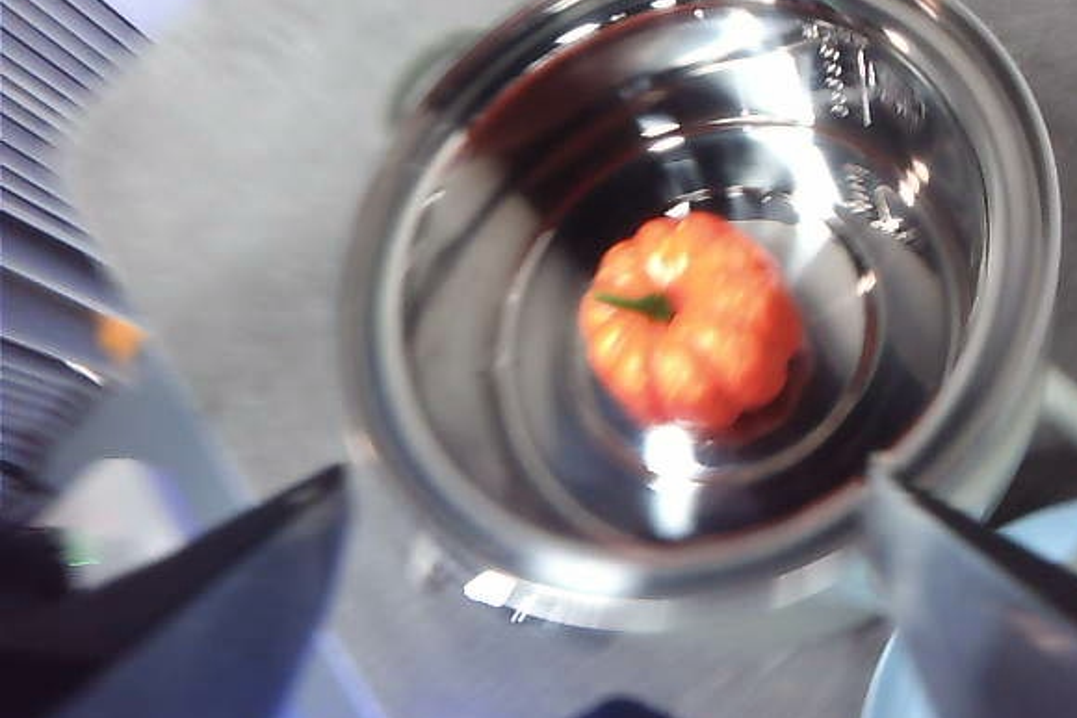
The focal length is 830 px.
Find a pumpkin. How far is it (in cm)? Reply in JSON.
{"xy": [693, 321], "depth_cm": 28.9}
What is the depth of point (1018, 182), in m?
0.238
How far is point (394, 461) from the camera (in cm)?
27.7
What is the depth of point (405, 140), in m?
0.328
